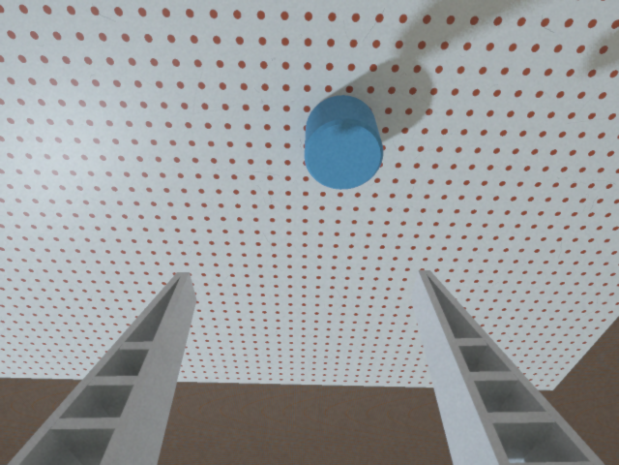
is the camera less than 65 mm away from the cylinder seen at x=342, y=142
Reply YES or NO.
NO
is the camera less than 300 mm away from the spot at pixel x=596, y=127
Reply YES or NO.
YES
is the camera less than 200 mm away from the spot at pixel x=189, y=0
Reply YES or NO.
YES
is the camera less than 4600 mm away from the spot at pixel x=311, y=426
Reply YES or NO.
YES
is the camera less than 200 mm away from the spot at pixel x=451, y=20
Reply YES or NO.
YES
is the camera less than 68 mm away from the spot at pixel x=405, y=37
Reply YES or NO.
NO
